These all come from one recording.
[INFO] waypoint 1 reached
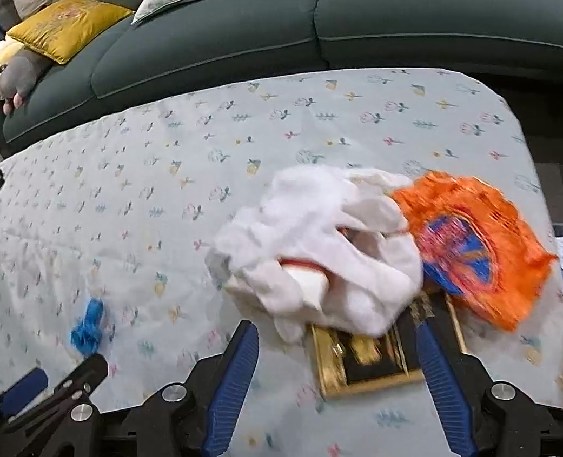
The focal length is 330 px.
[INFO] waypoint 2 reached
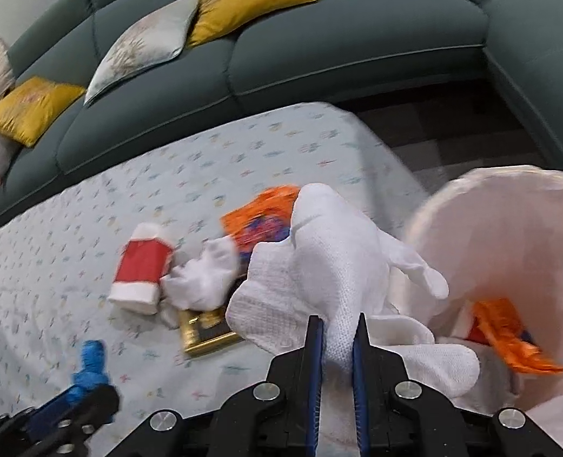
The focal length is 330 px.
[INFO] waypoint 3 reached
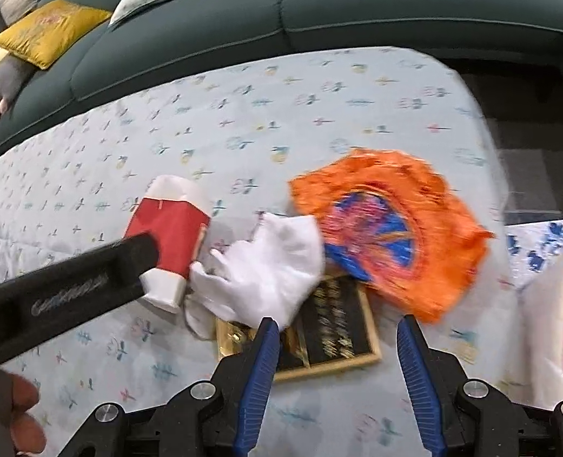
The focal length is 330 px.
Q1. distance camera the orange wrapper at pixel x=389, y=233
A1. 7.7 in

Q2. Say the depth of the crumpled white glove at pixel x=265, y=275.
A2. 7.1 in

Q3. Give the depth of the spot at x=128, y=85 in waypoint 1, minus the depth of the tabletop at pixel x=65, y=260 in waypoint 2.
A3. 15.1 in

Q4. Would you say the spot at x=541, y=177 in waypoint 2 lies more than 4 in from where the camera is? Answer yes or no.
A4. Yes

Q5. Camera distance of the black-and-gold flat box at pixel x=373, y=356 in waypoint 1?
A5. 7.4 in

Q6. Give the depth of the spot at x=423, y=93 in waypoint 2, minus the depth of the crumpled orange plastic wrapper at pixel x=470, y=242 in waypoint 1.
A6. 33.8 in

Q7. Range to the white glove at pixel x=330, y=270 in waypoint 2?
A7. 5.0 in

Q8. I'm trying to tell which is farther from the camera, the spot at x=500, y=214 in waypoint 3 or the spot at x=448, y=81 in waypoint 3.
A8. The spot at x=448, y=81 in waypoint 3

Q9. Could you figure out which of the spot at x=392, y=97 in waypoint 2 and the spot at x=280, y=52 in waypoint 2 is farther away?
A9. The spot at x=392, y=97 in waypoint 2

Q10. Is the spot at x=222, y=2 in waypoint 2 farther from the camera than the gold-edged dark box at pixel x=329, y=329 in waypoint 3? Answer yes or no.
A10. Yes

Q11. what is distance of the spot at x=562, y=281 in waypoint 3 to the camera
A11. 5.2 in

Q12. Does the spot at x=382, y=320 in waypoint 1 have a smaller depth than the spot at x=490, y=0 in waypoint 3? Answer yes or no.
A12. Yes

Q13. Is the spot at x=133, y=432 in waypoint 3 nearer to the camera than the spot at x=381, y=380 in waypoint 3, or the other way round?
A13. The spot at x=133, y=432 in waypoint 3

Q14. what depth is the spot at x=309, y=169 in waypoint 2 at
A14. 14.6 in

